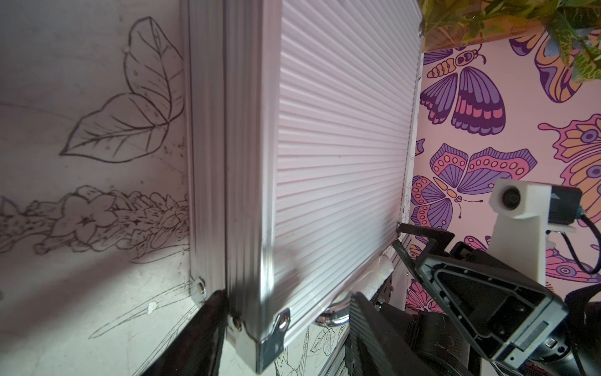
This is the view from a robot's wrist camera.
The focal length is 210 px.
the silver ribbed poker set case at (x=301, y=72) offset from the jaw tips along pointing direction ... 2.5cm
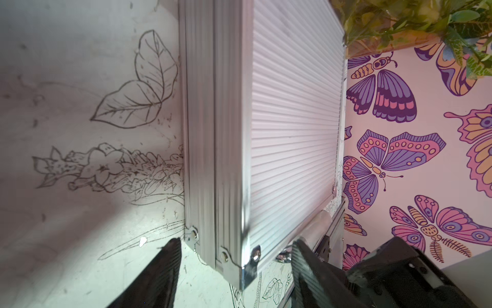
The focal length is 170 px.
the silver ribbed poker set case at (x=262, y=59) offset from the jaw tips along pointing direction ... 3.8cm
